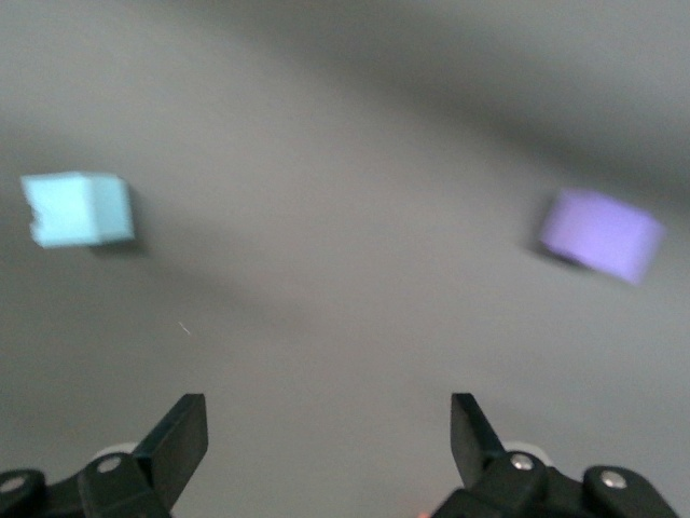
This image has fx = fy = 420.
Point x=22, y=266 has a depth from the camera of 45.1 centimeters.
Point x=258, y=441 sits 48.3 centimeters from the camera.
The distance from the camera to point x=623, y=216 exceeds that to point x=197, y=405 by 23.2 centimeters.
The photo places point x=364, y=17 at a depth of 40.5 centimeters.
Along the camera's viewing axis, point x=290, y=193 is 43.4 centimeters out.
